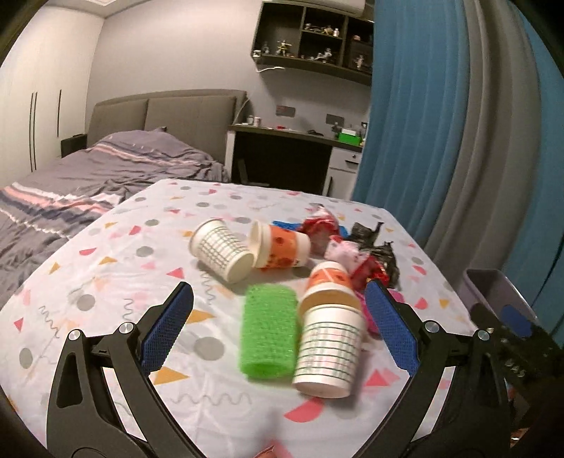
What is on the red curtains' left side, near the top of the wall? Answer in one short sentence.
The curtains are blue and grey rather than red, and a dark open shelf unit is to their left.

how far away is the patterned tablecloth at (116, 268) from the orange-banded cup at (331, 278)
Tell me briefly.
12.4 in

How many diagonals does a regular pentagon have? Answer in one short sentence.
A regular pentagon has five diagonals.

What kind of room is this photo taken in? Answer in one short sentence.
It looks like a bedroom, with a bed behind the table.

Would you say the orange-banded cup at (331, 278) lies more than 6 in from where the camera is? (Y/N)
Y

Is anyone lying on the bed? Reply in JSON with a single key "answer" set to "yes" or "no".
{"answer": "no"}

